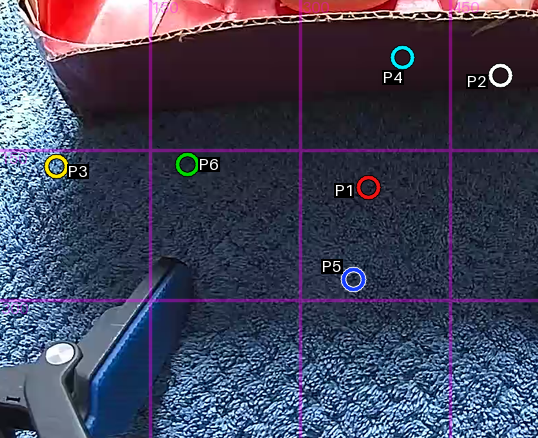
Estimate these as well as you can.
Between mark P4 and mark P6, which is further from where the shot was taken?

mark P6

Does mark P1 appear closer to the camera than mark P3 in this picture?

yes

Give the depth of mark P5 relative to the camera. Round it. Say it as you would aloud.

four inches

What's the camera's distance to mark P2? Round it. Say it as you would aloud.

four inches

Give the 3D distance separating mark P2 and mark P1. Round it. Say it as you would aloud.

two inches

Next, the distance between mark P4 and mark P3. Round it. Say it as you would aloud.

five inches

